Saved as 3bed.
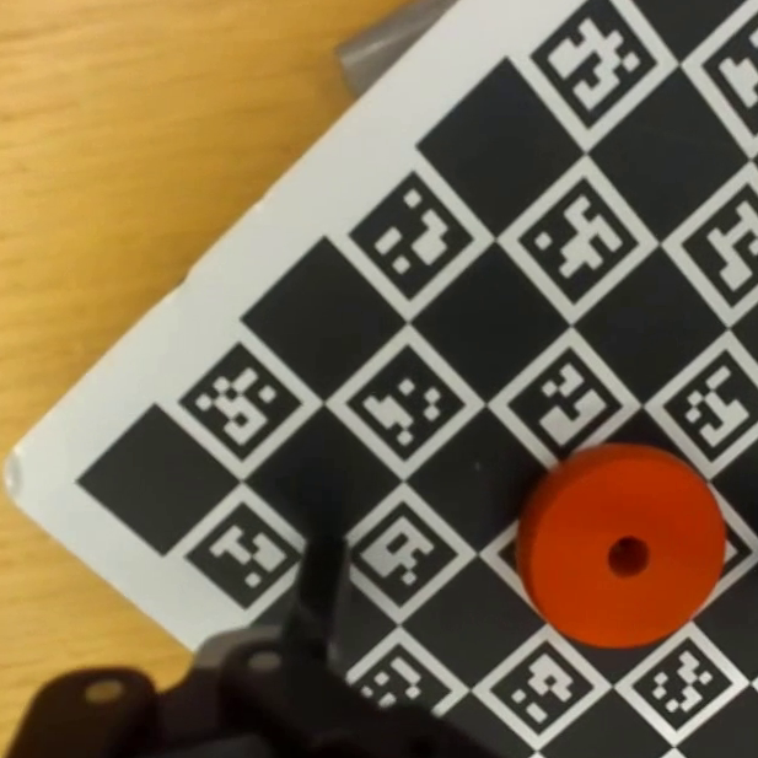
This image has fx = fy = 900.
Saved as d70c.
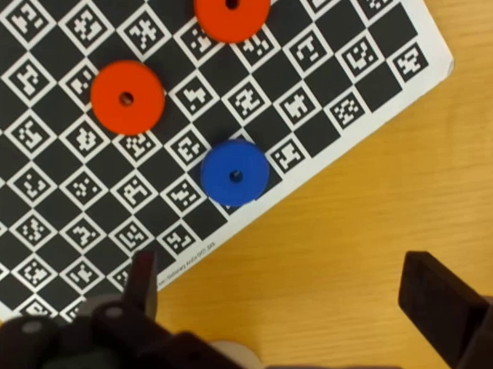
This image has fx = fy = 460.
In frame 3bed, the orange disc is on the right.
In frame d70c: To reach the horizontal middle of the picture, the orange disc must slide right.
